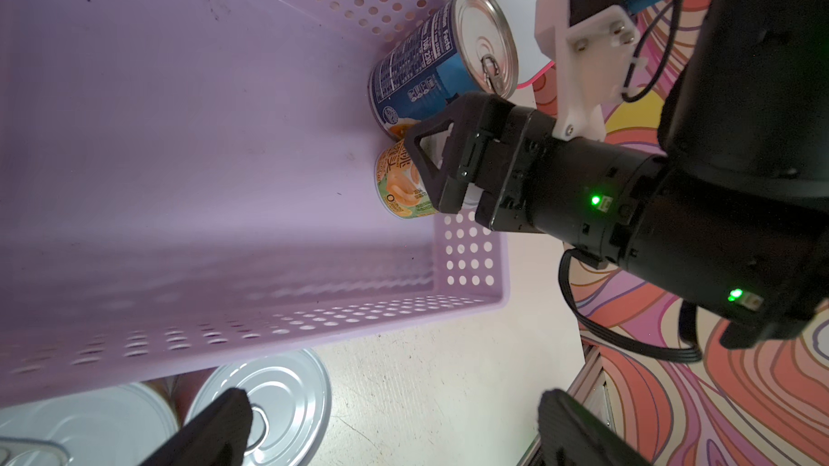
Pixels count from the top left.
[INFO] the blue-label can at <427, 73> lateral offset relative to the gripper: 3 centimetres right
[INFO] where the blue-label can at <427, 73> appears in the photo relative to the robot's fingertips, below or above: above
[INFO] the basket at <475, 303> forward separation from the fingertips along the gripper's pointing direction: 15 centimetres
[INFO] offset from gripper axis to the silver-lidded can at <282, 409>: 6 centimetres left / 6 centimetres down
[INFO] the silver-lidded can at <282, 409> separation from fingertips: 10 centimetres
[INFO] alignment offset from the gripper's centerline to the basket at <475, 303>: 7 centimetres right / 8 centimetres down
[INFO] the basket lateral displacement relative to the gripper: 7 centimetres right
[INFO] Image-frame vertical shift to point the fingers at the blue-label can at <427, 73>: up
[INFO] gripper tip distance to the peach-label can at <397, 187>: 20 centimetres
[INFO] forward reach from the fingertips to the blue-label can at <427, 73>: 21 centimetres
